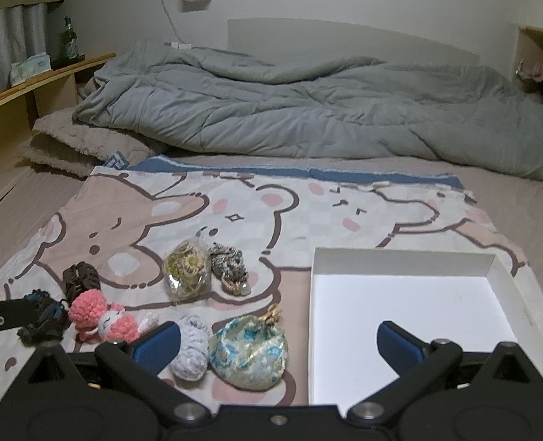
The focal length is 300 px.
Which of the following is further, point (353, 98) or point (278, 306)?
point (353, 98)

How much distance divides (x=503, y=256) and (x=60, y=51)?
1838mm

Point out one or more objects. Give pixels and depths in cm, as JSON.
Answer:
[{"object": "pale blue brocade pouch", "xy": [249, 357], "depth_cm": 30.7}, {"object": "white box", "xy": [401, 258], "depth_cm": 43.1}]

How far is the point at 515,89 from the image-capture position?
3.134 feet

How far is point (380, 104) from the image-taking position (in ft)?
2.857

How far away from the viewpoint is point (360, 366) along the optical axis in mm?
320

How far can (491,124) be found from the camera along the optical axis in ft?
2.808

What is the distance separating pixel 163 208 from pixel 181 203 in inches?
1.62

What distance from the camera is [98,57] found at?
1.085 m

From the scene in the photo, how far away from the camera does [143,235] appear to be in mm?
545

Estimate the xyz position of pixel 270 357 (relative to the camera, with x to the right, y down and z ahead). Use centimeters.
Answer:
(-0.2, 15.0, 31.1)

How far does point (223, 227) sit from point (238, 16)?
3.536 ft

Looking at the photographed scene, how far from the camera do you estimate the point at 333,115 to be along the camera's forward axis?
869 millimetres

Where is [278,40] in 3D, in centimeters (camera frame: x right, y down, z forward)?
(2.3, -78.7, 115.8)

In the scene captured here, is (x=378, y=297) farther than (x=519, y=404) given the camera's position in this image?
Yes

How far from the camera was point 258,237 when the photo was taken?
53.2 cm

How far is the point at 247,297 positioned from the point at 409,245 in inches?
12.02

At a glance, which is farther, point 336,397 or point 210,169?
point 210,169
